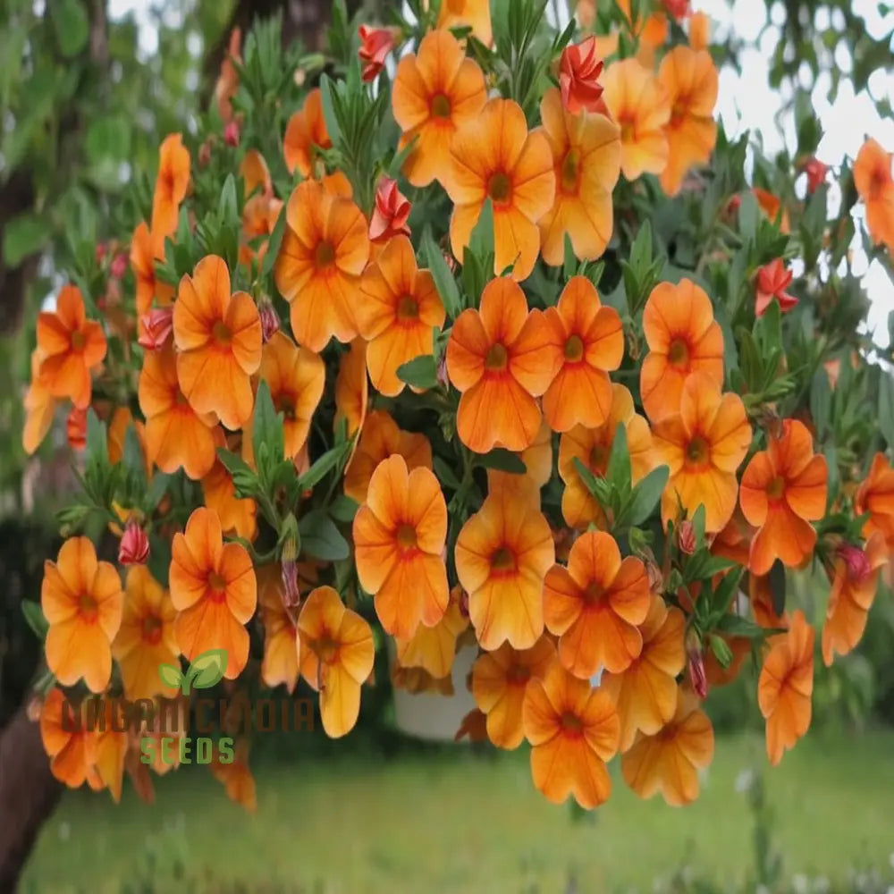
From one end to the other, the red flower bud at (x=580, y=77) is roughly 16 millimetres.
Edge to edge, the green leaf at (x=266, y=427) spans 7 millimetres.
Taking depth into account, the orange petunia flower at (x=502, y=181) and the white plant pot at (x=437, y=705) are 158 millimetres apart.
